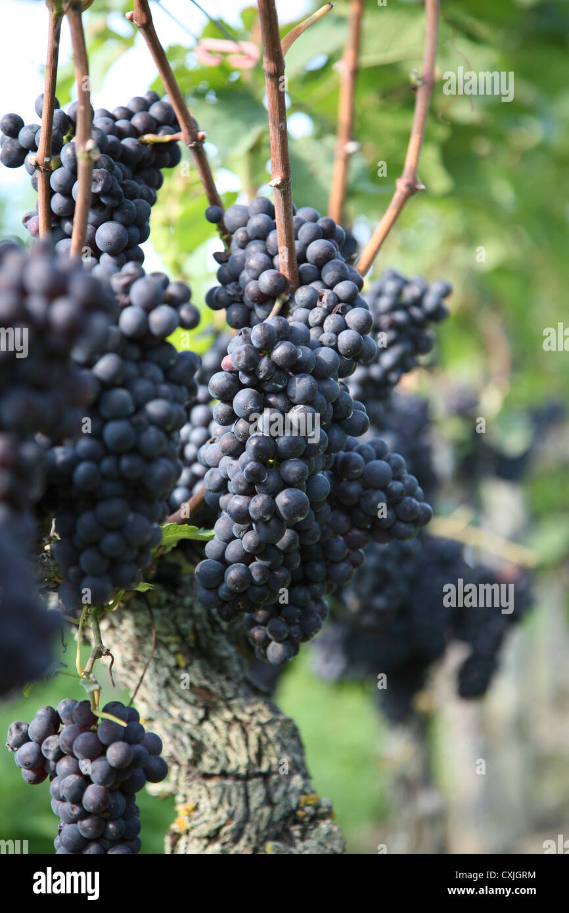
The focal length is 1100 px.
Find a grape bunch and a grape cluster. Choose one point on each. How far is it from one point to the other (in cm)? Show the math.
Grape bunch: pixel (275, 486), depth ≈ 53.9 cm
Grape cluster: pixel (125, 444), depth ≈ 47.0 cm
Offset in the image plane ≈ 6.7 cm
Depth offset = 53.9 - 47.0 = 6.9 cm
Distance = √(offset in the image plane² + depth offset²) = √(6.7² + 6.9²) = 9.6 cm
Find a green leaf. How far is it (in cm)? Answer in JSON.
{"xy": [182, 533], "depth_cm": 59.8}
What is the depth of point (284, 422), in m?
0.536
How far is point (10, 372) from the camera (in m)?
0.425
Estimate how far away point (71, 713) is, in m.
0.559
